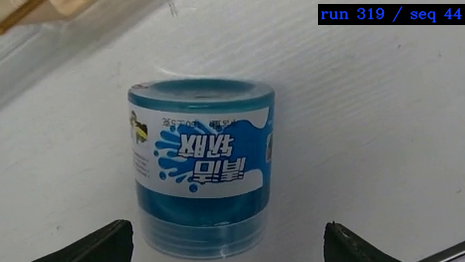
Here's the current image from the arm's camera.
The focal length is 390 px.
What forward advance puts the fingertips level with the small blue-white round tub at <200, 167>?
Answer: 2 cm
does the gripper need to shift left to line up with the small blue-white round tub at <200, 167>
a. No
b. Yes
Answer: b
